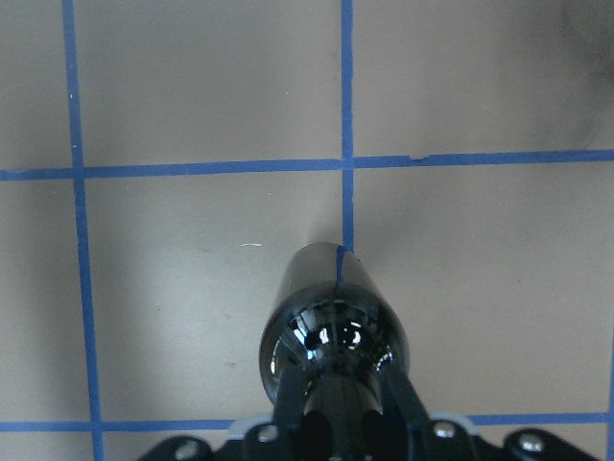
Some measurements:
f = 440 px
- Has the spot at <300, 442> got more than 76 millimetres of space between it and the camera? Yes or no?
- yes
- What's the z-distance of the spot at <548, 424> from the camera?
- ~409 millimetres
- How much distance lies between the spot at <359, 217> and the spot at <476, 48>, point to point?
- ~175 millimetres
